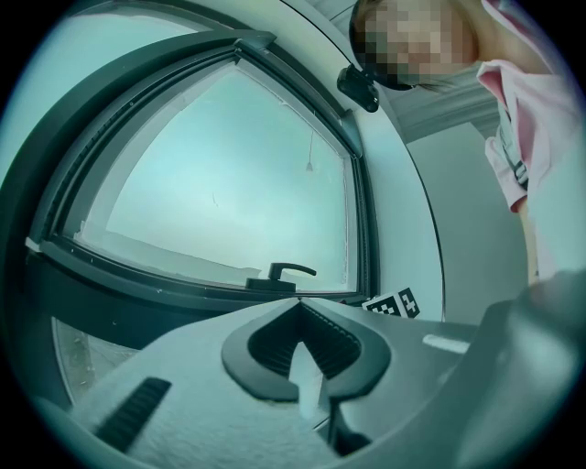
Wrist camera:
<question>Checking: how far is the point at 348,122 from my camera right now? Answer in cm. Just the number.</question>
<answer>90.5</answer>
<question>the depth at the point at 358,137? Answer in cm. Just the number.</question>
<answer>79.1</answer>
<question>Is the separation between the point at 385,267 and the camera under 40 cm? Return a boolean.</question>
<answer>false</answer>
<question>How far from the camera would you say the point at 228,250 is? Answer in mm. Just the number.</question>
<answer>266</answer>
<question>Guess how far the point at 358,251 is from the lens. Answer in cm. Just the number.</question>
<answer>56.4</answer>
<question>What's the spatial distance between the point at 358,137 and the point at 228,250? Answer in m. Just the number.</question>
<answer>1.037</answer>
